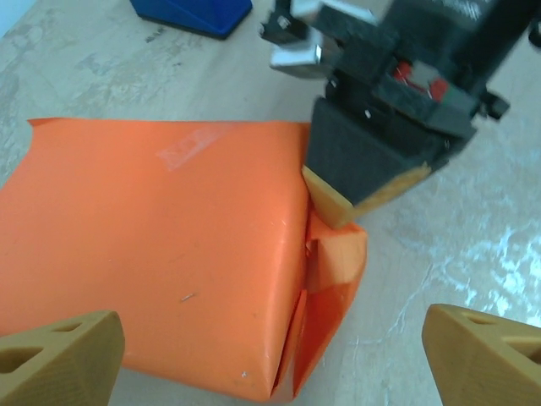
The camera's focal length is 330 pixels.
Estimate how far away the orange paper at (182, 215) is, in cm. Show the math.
True size ≈ 15.0 cm
Endpoints: (180, 382), (184, 123)
Size in the image = √((184 − 180)² + (382 − 123)²) = 259 px
Distance = focal length × true size / size in the image = 330 × 15.0 / 259 = 19.1 cm
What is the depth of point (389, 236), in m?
0.231
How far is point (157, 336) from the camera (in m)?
0.156
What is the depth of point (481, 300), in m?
0.200
